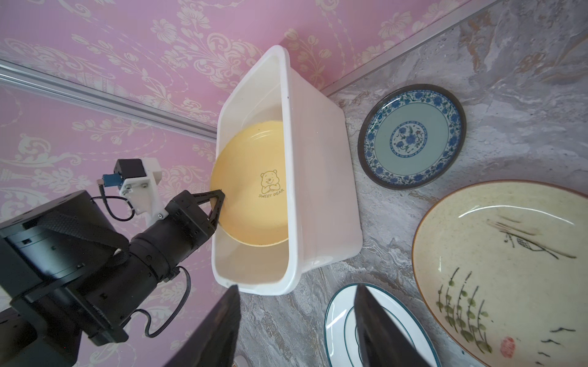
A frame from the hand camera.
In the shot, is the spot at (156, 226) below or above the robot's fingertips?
Above.

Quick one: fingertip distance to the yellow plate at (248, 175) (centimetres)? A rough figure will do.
30cm.

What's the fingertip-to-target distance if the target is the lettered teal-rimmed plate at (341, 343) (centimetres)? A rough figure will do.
34cm.

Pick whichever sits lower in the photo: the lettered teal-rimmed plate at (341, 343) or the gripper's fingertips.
The lettered teal-rimmed plate at (341, 343).

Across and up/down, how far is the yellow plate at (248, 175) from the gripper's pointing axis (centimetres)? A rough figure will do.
Left by 9cm and down by 7cm.

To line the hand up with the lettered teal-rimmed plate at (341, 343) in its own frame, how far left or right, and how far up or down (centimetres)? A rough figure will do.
Right by 8cm and down by 30cm.

